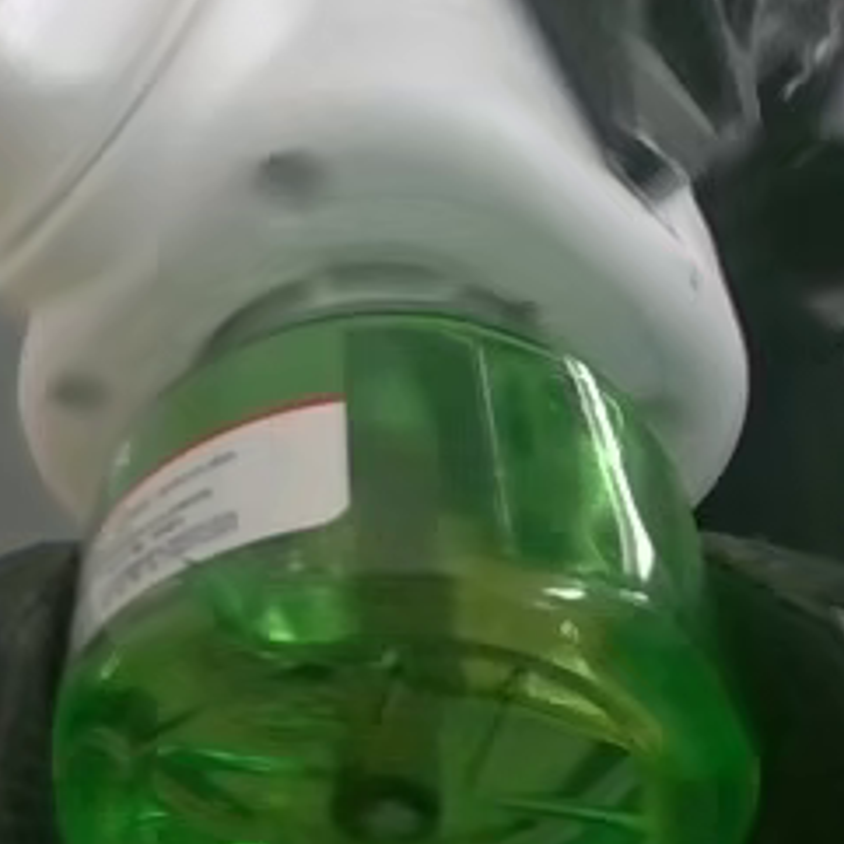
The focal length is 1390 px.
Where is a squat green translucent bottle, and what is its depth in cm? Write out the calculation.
Pixel: (404, 747)
Edge pixels: (71, 660), (712, 660)
Apparent size = 712 - 71 = 641 px
Actual size ≈ 3.5 cm
Depth = focal length × actual size / apparent size = 1390 × 3.5 / 641 = 7.6 cm
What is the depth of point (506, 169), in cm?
9.5
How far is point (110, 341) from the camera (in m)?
0.104
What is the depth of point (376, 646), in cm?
7.3
